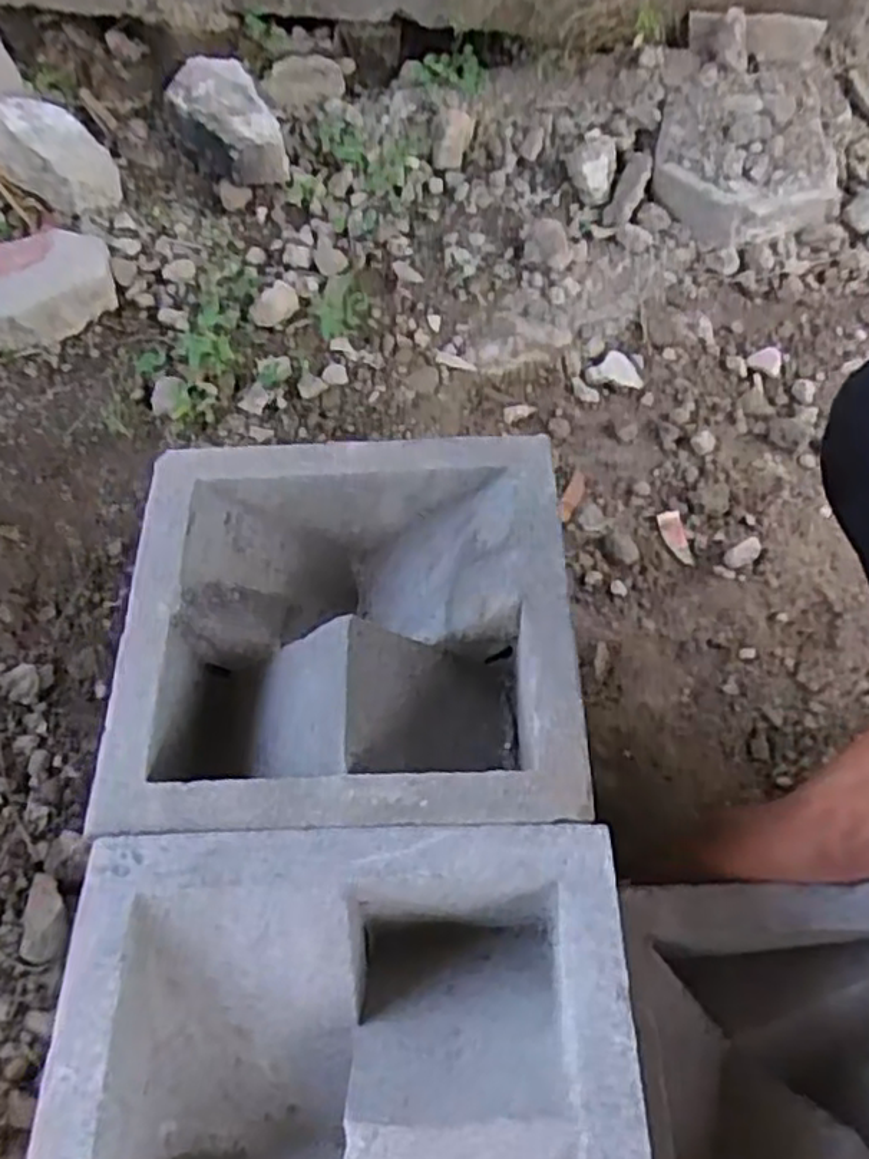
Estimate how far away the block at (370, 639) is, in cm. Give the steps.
Edge pixels: (95, 765), (591, 765)
Actual span ≈ 23.4 cm
Apparent span = 591 - 95 = 496 px
Focal length ≈ 880 px
Distance from the camera = focal length × actual span / apparent span = 880 × 23.4 / 496 = 41.5 cm
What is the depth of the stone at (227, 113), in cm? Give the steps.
Edge pixels: (192, 57), (271, 185)
Actual span ≈ 17.2 cm
Apparent span = √((271 - 192)² + (185 - 57)²) = 150 px
Distance from the camera = focal length × actual span / apparent span = 880 × 17.2 / 150 = 100.9 cm
